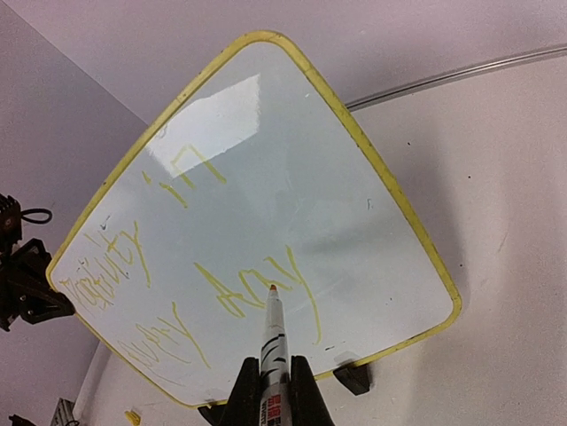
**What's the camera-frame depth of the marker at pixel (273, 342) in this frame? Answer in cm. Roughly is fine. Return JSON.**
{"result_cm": 10}

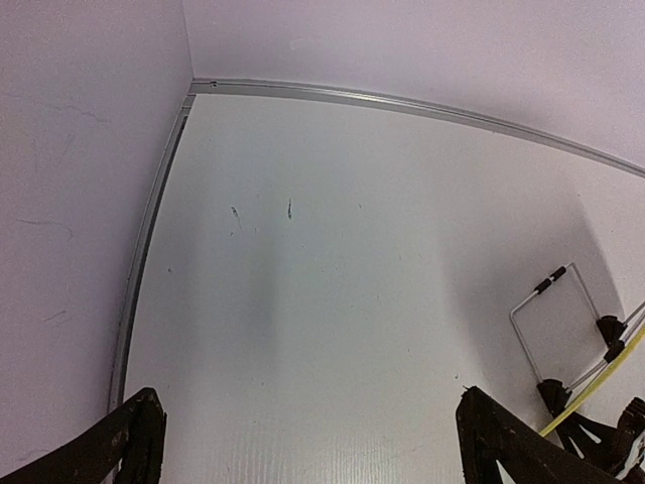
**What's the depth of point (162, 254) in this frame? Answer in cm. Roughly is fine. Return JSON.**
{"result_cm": 35}

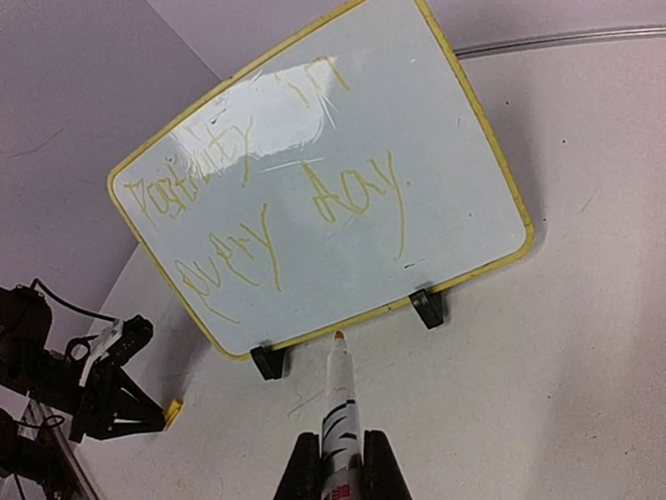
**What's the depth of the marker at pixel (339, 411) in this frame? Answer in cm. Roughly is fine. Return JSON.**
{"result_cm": 11}

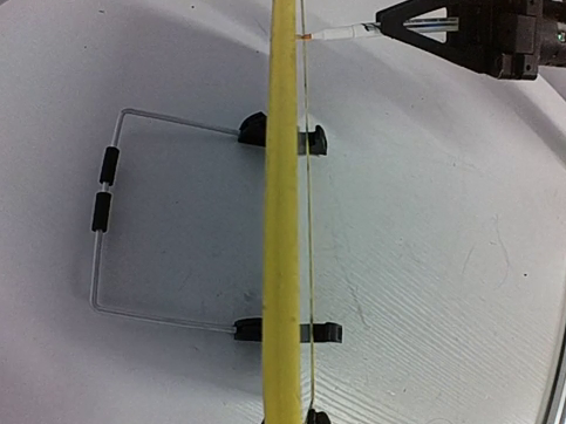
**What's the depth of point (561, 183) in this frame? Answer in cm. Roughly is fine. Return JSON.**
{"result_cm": 46}

